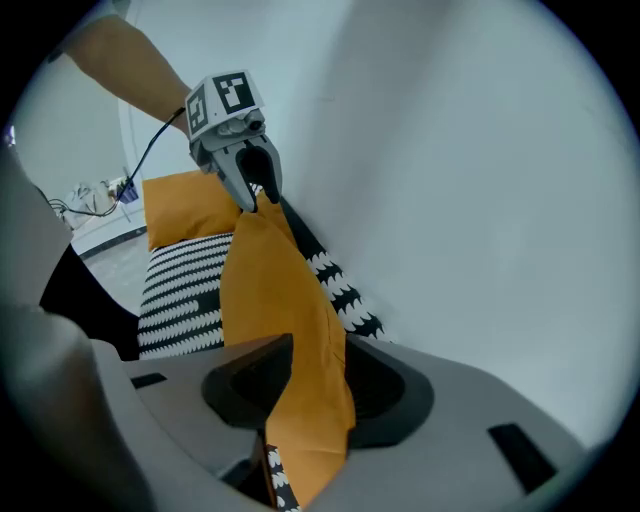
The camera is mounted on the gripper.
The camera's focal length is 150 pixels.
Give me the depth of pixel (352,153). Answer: It's about 21.7 cm away.
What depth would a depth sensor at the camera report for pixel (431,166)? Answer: About 13.3 cm from the camera.
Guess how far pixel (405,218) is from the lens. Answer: 17.5 cm from the camera.
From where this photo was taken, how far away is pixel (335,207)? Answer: Looks like 28.4 cm.
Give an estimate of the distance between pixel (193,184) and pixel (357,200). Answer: Approximately 81.7 cm.
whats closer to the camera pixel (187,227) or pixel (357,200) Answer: Pixel (357,200), it seems.
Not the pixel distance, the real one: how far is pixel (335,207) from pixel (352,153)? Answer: Roughly 10.3 cm.
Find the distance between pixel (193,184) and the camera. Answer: Pixel (193,184) sits about 57.1 cm away.
